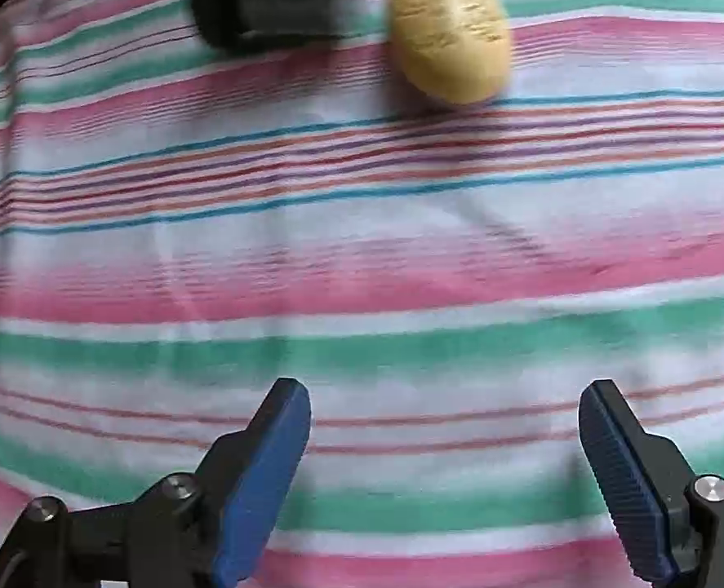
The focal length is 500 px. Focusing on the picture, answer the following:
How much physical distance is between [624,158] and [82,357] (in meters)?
0.206

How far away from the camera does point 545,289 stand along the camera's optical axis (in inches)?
5.46

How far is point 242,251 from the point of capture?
165 millimetres

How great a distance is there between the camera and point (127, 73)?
0.705 ft

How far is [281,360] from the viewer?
0.150 m

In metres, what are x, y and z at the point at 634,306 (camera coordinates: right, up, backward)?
(0.077, -0.005, -0.130)

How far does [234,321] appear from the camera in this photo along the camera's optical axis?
15.8cm

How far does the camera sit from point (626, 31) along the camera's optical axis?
159 mm

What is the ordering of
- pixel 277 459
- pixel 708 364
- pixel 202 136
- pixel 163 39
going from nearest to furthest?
1. pixel 277 459
2. pixel 708 364
3. pixel 202 136
4. pixel 163 39

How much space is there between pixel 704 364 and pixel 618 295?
0.034 metres

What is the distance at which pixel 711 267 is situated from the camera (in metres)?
0.127

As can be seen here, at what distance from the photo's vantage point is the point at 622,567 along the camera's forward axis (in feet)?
0.348

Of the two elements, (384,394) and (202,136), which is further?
(202,136)

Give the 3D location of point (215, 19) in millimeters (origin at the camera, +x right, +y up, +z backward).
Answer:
(-61, 103, -168)

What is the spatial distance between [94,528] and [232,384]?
8.0 centimetres

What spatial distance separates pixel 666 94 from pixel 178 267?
18.7 cm

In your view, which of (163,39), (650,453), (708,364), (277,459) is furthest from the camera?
(163,39)

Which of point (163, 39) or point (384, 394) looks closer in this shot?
point (384, 394)

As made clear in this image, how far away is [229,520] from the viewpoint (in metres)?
0.074

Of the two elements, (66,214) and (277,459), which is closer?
(277,459)

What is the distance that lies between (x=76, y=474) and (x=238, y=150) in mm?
137

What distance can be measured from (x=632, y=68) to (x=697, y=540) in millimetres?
164

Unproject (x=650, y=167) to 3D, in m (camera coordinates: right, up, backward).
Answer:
(0.094, 0.041, -0.142)
